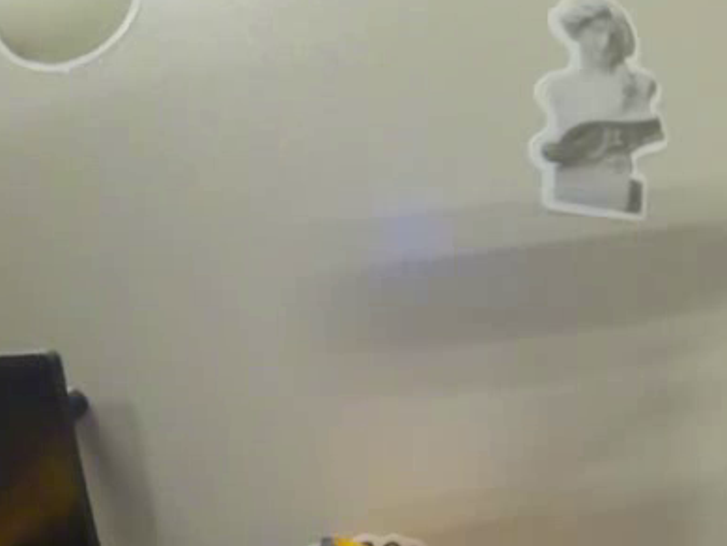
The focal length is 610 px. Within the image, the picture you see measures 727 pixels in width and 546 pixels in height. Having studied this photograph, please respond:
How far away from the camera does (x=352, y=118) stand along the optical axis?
0.13 metres

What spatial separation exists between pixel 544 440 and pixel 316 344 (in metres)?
0.06

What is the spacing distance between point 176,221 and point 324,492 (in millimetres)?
81

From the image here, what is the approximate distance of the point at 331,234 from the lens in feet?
0.44

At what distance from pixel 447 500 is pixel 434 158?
89mm

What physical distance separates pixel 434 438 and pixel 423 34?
10.4 centimetres

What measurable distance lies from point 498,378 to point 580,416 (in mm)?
24

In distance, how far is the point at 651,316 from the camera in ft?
0.44

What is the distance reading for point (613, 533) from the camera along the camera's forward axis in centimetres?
13.6

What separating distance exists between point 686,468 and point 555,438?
42 mm

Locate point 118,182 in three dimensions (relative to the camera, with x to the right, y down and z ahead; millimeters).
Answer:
(-57, -26, 137)

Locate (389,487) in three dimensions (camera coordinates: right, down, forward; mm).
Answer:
(9, 56, 136)

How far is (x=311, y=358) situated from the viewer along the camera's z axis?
0.14 m

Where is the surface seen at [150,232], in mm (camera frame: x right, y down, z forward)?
(-49, -11, 136)

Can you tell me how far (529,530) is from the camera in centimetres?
13.6

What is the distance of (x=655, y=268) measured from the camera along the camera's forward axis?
0.438 feet

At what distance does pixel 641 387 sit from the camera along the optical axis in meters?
0.13

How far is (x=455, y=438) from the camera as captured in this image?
13.6 cm
